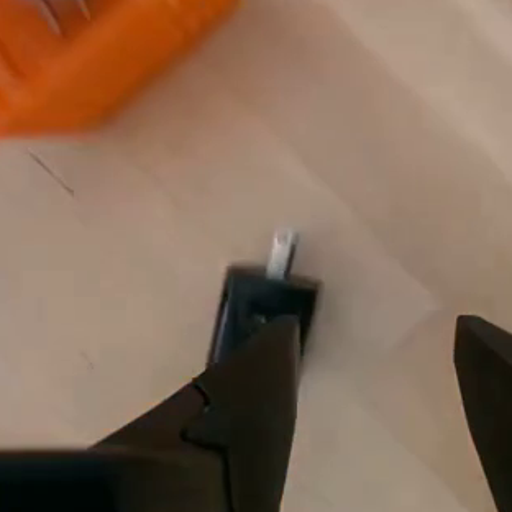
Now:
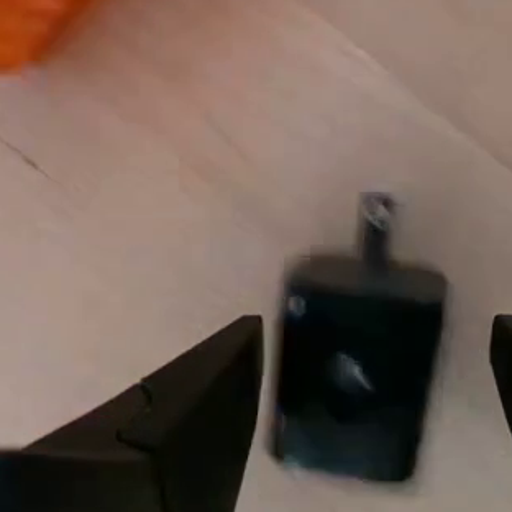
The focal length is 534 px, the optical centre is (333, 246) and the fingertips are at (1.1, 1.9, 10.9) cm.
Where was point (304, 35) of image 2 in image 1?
[249, 127]
